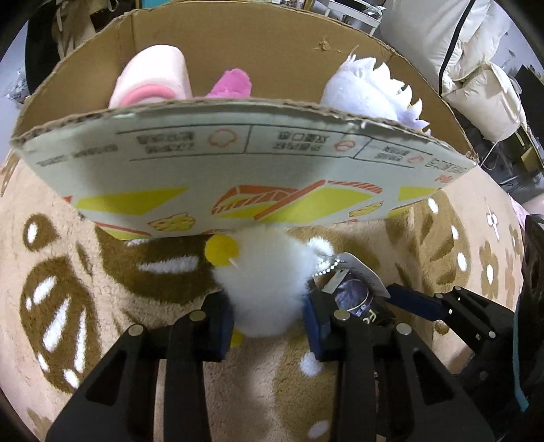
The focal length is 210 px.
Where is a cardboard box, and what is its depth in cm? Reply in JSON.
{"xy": [193, 166], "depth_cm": 6.3}
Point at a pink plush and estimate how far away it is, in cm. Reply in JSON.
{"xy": [235, 85], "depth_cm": 13.5}
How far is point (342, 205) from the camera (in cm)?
12.1
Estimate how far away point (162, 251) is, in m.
0.130
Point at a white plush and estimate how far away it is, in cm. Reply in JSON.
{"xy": [265, 283], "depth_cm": 8.8}
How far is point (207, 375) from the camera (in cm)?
10.8
